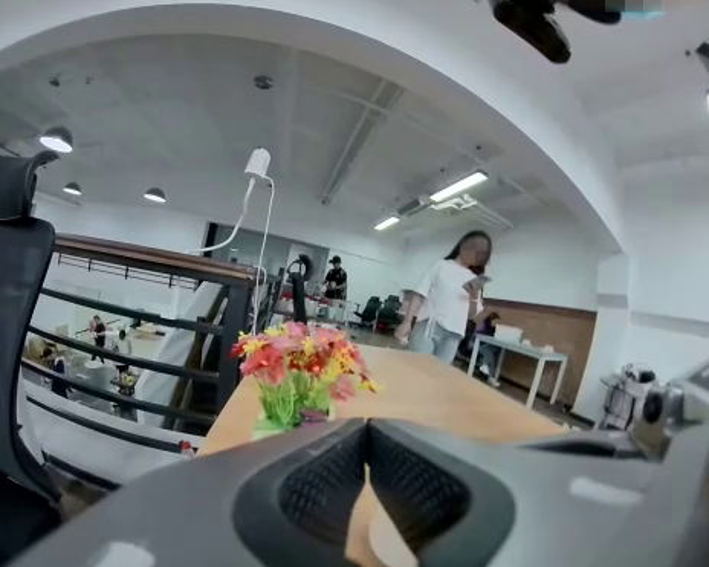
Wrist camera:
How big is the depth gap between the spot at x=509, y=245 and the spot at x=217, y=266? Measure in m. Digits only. 2.9
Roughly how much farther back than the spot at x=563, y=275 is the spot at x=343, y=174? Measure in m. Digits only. 1.5
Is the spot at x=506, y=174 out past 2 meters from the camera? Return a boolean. True
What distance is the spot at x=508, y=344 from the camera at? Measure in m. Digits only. 2.7
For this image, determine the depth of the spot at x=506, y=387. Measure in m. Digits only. 3.0
